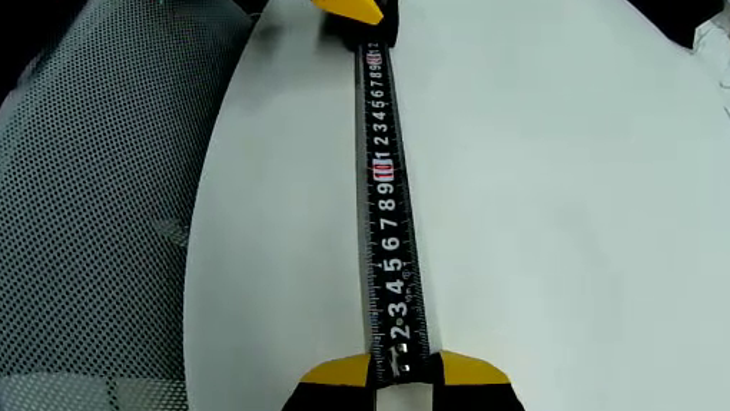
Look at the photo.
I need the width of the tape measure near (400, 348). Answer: 0.9 in
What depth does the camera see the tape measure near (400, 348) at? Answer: 4.2 in
